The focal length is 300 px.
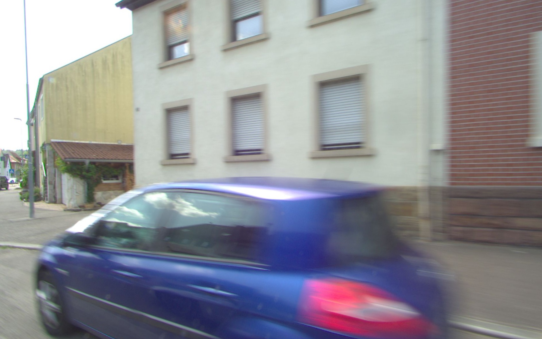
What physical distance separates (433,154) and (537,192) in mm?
1661

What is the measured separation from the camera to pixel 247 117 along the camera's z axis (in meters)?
8.13

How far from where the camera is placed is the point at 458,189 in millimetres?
5674

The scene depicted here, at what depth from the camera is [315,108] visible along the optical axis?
704cm

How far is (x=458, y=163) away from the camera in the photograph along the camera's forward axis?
5.74 metres

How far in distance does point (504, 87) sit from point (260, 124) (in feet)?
16.5

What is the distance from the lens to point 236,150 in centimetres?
834

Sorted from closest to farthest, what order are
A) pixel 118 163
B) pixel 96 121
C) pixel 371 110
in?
pixel 371 110 < pixel 118 163 < pixel 96 121

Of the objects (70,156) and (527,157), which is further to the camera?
(70,156)

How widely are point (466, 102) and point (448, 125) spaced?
0.47m

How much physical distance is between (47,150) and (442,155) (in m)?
22.0

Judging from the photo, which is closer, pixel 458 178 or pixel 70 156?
pixel 458 178

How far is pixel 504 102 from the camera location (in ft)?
17.9

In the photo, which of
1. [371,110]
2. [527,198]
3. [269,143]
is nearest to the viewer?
[527,198]

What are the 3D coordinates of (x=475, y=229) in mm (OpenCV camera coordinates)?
(3691, 1056, 5534)

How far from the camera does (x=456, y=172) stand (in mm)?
5738

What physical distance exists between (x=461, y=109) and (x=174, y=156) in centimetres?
768

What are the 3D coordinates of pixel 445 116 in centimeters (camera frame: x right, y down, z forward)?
(331, -97, 586)

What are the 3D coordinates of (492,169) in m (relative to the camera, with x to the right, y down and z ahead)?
(3.94, 0.01, 5.49)

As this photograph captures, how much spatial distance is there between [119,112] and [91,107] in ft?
5.24

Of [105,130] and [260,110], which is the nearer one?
[260,110]

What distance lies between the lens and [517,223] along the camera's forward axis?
17.2 ft

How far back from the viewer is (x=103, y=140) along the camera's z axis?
18.4 m
